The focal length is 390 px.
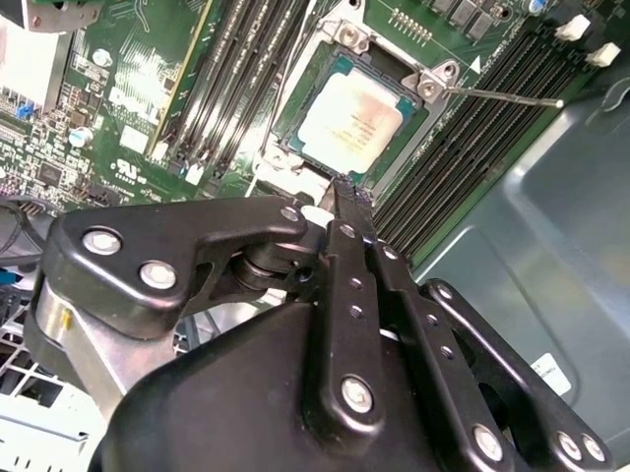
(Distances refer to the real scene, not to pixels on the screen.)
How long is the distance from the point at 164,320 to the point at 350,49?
160 millimetres

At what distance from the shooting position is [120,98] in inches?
7.84

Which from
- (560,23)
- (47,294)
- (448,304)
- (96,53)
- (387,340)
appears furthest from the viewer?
(96,53)

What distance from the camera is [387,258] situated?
12.3 cm

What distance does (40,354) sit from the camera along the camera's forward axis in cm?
7.9

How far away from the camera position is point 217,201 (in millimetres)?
102

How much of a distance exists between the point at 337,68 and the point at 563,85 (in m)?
0.112

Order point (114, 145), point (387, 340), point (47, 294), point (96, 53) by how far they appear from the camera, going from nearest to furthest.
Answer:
point (47, 294)
point (387, 340)
point (96, 53)
point (114, 145)

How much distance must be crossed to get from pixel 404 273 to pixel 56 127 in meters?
0.200

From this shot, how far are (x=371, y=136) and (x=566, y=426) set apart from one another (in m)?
0.149

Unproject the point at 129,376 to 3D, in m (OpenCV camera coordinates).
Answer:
(-0.030, 0.023, 0.064)

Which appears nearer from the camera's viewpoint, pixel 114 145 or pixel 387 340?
pixel 387 340

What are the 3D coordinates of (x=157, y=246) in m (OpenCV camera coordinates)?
(-0.030, 0.002, 0.077)

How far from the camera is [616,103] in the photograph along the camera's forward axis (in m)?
0.174

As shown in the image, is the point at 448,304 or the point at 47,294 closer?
the point at 47,294

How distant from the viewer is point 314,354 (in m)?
0.071

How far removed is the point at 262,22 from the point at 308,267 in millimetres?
127

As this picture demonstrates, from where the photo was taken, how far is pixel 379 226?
0.235 metres

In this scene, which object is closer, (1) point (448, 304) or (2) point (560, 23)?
(1) point (448, 304)

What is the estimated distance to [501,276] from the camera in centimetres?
18.9

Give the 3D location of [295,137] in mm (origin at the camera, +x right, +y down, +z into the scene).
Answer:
(-9, -51, 205)

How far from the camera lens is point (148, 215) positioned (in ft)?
0.271

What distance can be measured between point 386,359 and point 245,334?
1.27 inches
